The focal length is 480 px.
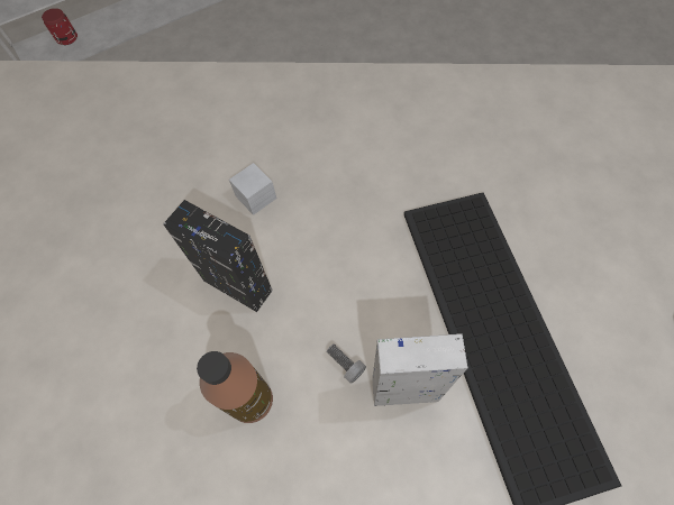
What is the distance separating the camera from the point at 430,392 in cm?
55.0

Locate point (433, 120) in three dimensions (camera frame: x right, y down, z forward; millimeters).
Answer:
(166, -226, 829)

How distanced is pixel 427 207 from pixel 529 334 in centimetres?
23.9

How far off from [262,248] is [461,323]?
1.018ft

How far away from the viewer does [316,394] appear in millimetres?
625

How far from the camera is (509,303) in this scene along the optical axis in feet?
2.145

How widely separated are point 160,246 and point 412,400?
0.434 m

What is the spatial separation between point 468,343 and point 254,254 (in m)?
0.304

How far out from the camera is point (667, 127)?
2.640 ft

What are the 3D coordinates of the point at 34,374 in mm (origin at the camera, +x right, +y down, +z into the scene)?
(-404, 164, 654)

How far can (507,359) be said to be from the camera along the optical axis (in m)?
0.618

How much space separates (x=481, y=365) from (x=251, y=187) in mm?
413

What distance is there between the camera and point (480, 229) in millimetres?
709

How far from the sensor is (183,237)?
0.558m

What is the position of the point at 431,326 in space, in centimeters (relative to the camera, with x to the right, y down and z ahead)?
(13.3, 10.3, 66.1)

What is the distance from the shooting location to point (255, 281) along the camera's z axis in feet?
2.049

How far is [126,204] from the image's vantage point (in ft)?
2.535
